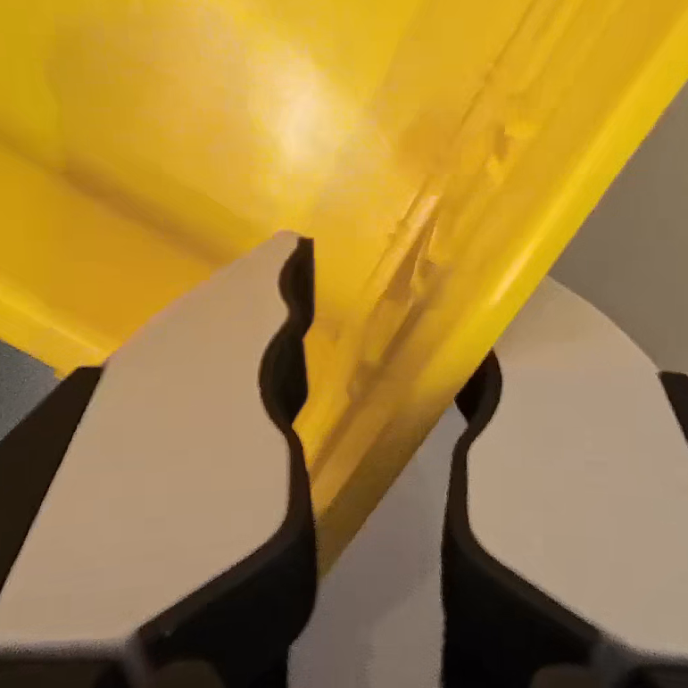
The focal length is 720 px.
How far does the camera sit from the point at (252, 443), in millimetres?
Approximately 84 mm.
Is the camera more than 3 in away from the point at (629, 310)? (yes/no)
Yes.
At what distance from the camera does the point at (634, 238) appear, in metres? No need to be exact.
The depth is 0.18 m.
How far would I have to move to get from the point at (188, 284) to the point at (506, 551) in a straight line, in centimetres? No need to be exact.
I get 14 cm.
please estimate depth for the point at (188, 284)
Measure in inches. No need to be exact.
Close to 8 in.
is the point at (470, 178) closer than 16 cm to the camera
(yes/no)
Yes.
